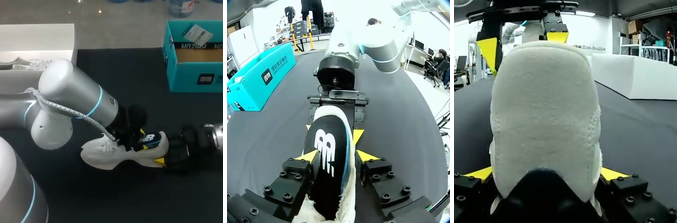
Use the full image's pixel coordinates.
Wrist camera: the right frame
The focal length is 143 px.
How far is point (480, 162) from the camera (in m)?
0.161
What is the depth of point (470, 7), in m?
3.210
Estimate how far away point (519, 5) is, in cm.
13.4
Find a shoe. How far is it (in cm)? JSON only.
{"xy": [547, 104], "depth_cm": 6.8}
